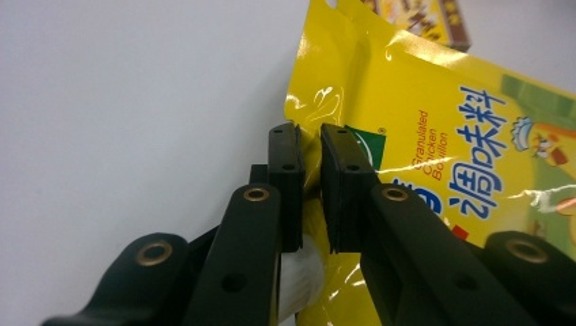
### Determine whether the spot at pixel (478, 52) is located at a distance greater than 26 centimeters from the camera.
no

